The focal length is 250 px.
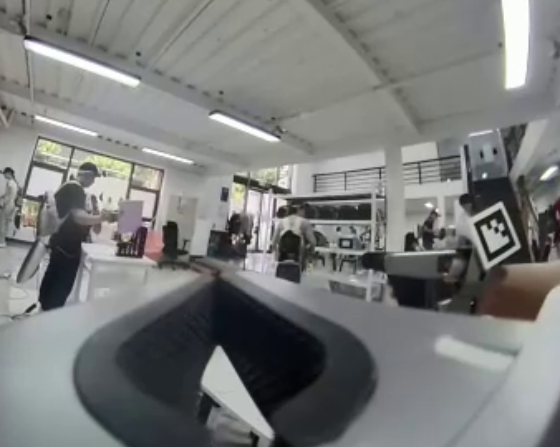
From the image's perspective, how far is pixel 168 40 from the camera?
1.792 meters

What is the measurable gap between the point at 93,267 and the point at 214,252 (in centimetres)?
474.6

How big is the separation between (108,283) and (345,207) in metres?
3.341

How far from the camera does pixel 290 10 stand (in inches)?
61.78

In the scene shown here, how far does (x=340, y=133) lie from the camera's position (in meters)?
4.175

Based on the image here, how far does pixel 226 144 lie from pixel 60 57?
12.246ft

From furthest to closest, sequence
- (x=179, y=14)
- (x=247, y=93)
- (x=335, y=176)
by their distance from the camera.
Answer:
(x=335, y=176)
(x=247, y=93)
(x=179, y=14)

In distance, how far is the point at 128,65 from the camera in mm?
2052

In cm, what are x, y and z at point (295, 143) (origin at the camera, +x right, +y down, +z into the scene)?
(32.2, -141.9, 441.4)

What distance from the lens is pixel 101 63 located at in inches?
61.99

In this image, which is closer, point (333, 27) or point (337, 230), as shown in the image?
point (333, 27)

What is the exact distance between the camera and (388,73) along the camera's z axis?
2421 millimetres

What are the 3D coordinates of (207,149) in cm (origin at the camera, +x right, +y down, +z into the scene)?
(-149.5, -153.9, 497.4)

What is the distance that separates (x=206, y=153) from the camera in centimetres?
496.7

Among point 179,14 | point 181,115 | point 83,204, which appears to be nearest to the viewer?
point 179,14

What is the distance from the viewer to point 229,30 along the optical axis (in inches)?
69.31

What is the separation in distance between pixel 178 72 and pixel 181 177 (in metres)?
3.313

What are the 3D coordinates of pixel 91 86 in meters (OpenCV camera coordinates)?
(-2.656, -1.879, 2.518)

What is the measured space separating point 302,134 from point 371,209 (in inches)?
68.62

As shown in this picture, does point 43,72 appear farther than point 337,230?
No

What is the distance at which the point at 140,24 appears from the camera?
1520 millimetres

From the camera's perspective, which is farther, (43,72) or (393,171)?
(393,171)

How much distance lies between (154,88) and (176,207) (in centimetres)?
371.9
